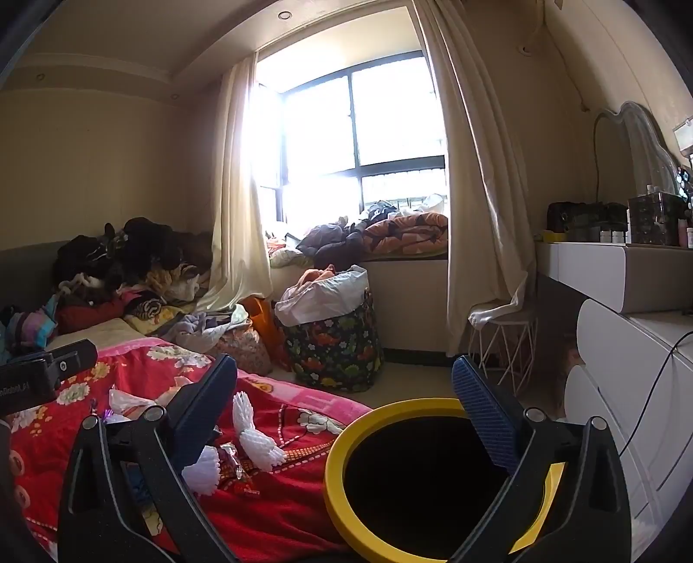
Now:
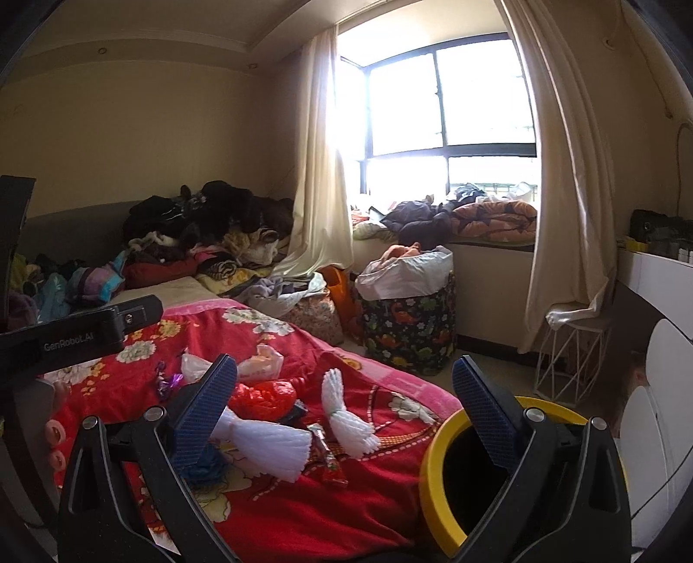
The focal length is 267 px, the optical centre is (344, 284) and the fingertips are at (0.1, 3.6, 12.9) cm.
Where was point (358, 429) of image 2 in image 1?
[261, 443]
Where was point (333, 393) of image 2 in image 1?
[240, 414]
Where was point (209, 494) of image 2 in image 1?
[145, 512]
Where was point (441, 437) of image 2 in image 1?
[338, 446]
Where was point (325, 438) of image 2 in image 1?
[238, 455]
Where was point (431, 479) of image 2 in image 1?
[329, 485]
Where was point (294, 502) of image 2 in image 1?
[214, 513]
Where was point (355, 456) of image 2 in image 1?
[266, 469]
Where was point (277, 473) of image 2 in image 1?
[195, 488]
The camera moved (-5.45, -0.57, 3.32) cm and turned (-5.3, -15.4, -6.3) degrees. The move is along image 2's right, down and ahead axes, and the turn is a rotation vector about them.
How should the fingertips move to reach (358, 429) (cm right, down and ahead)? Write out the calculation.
Same point in image 1: (261, 443)
Lens distortion: too large to triangulate
Depth by eye ≈ 25.1 cm
Right of the camera ≈ 1.5 cm
Down from the camera ≈ 15.4 cm
Offset = (right, down, depth) - fingertips = (1.5, 15.4, 25.1) - (0.1, 3.6, 12.9) = (1.4, 11.8, 12.2) cm
Would the fingertips close on that exact spot? no
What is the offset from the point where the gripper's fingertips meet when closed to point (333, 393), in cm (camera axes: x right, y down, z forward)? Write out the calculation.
Same point in image 1: (240, 414)
Lens distortion: too large to triangulate
Depth by eye ≈ 32.3 cm
Right of the camera ≈ -1.5 cm
Down from the camera ≈ 14.2 cm
Offset = (right, down, depth) - fingertips = (-1.5, 14.2, 32.3) - (0.1, 3.6, 12.9) = (-1.6, 10.6, 19.4) cm
Would the fingertips close on that exact spot? no
